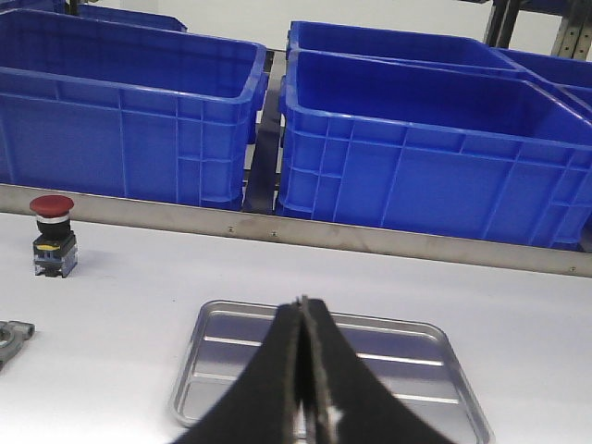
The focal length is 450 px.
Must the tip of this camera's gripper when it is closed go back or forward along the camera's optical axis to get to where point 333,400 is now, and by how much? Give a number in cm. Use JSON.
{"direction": "back", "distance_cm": 4.5}

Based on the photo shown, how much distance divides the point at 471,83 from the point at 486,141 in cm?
33.8

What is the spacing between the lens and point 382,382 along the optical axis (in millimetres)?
386

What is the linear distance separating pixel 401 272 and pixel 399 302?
68mm

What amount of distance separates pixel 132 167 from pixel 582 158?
1.779 ft

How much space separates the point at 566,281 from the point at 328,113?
1.256 ft

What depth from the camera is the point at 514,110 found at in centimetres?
83.7

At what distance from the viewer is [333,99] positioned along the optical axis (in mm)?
843

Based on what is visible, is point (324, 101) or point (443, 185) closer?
point (443, 185)

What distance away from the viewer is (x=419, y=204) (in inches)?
23.11

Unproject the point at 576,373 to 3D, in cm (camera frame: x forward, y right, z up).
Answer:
(43.5, 26.9, -15.3)

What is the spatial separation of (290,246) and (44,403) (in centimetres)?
32.9

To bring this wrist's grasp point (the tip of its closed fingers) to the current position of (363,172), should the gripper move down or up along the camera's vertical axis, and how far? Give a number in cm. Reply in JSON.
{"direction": "up", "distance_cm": 8.0}

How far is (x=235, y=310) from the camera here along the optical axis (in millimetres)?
446

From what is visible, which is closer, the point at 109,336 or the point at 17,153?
the point at 109,336

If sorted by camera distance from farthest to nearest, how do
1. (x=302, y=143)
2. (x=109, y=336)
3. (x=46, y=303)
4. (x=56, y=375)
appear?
(x=302, y=143)
(x=46, y=303)
(x=109, y=336)
(x=56, y=375)

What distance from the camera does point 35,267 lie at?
0.464 meters

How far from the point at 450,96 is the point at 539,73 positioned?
15.77 inches

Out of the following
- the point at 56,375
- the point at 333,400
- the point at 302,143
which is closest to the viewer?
the point at 333,400

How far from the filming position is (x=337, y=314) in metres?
0.459

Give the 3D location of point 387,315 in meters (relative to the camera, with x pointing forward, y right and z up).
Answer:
(0.479, 0.098, -0.109)

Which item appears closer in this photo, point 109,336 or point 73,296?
point 109,336

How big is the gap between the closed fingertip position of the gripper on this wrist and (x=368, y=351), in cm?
32.5

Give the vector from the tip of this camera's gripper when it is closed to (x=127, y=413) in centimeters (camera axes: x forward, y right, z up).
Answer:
(21.0, -12.1, -11.2)

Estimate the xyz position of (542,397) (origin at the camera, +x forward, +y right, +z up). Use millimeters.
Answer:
(399, 216, -161)

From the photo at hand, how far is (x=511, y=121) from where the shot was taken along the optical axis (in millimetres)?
840

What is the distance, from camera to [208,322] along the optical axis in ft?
1.404
